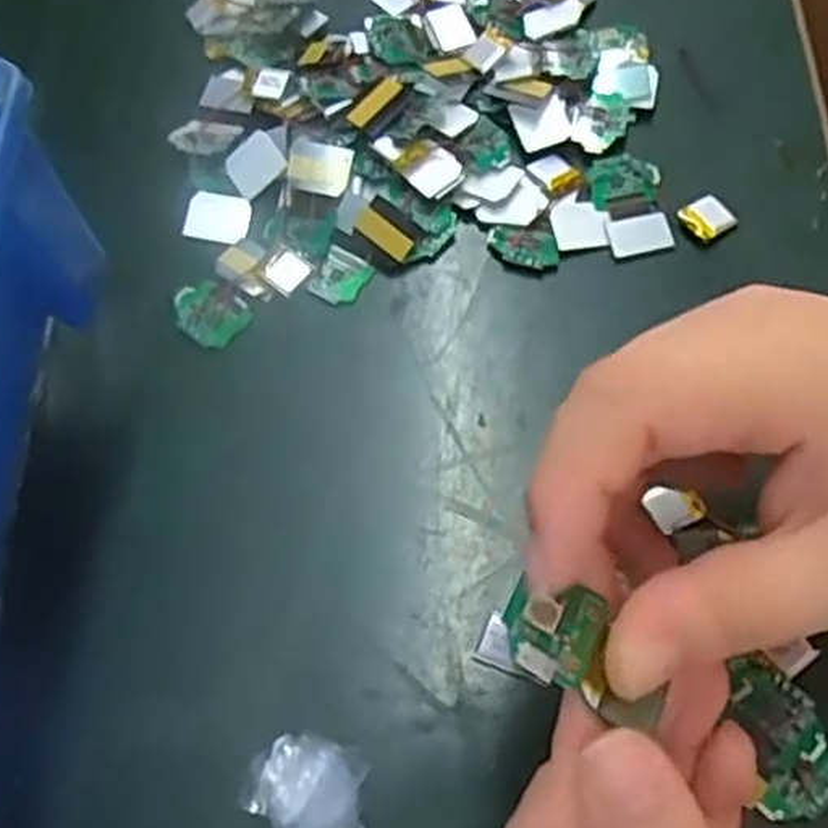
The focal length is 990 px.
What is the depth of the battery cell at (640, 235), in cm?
34.0
